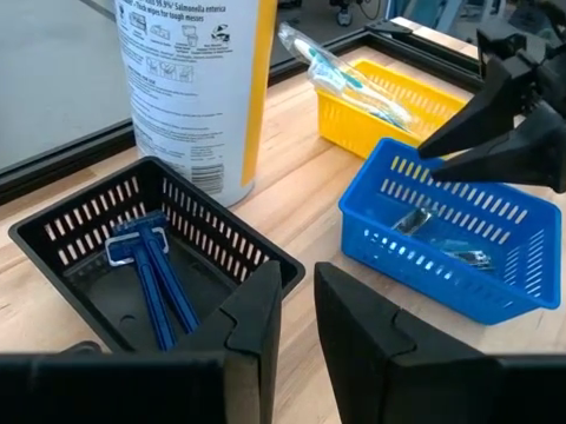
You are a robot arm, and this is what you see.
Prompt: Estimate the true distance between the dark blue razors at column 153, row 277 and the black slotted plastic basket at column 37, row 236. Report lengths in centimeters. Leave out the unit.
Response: 7.9

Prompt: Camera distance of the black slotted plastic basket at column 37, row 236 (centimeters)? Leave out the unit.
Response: 23.9

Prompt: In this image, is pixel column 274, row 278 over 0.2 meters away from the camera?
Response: No.

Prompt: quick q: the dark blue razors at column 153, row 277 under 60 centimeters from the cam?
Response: Yes.

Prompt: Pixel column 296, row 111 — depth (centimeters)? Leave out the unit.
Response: 46.9

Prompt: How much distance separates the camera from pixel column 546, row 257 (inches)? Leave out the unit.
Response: 11.1

